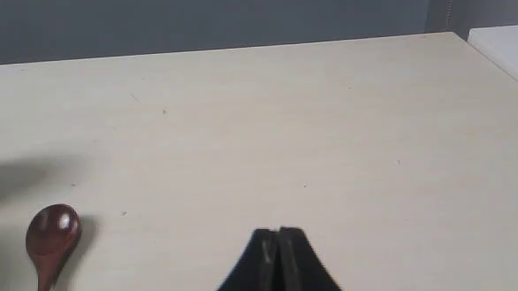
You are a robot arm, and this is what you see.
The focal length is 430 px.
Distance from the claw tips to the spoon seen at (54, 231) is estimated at 29 centimeters.
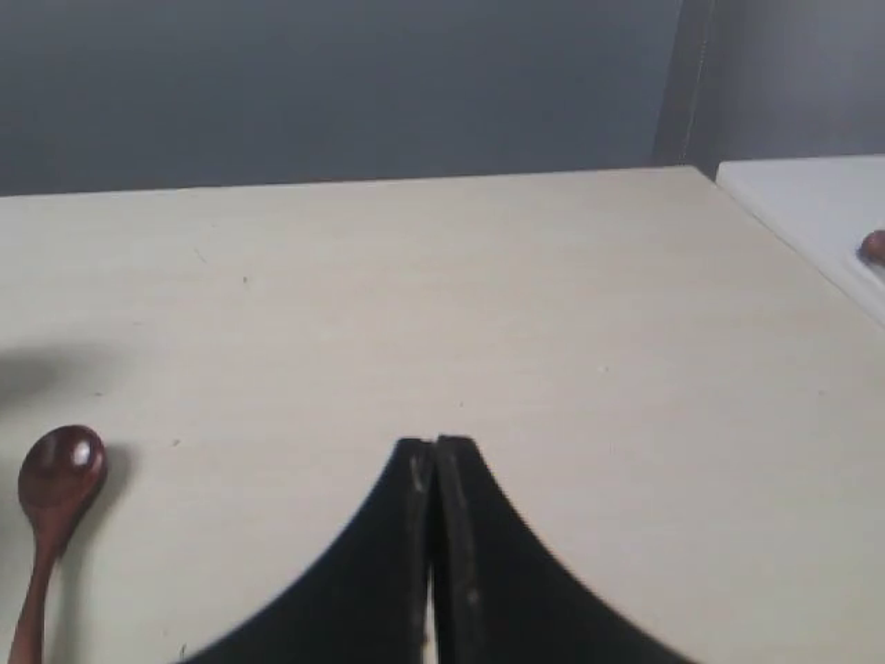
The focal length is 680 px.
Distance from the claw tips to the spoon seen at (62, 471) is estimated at 29 centimeters.
